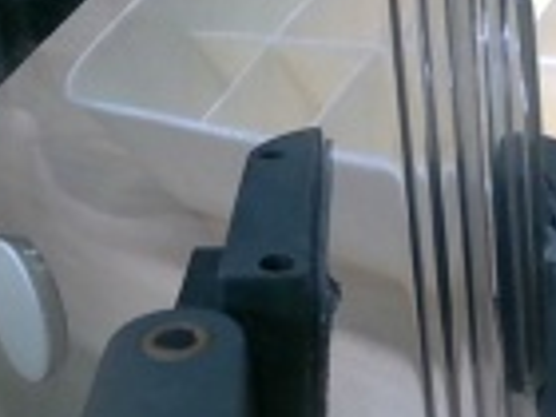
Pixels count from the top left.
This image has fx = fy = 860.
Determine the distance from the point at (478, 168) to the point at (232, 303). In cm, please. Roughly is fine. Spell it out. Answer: Three centimetres
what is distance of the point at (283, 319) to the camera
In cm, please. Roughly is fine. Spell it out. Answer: Eight centimetres
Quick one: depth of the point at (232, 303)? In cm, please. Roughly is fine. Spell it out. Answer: Eight centimetres
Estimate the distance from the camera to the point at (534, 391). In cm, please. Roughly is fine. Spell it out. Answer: Nine centimetres
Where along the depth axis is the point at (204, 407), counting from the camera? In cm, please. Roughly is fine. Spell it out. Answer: Six centimetres
